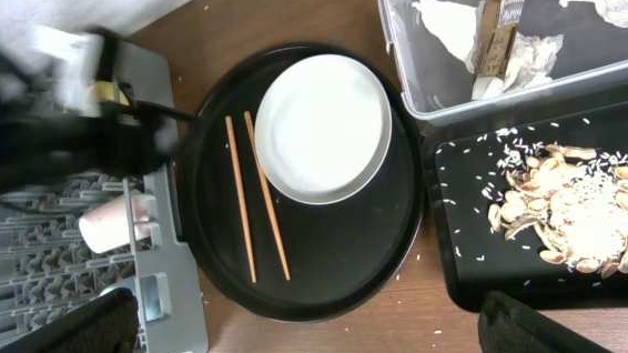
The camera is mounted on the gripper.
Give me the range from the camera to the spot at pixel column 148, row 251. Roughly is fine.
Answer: 19 inches
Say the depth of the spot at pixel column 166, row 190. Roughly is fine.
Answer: 21 inches
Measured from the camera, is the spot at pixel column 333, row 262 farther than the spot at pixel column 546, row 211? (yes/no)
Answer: yes
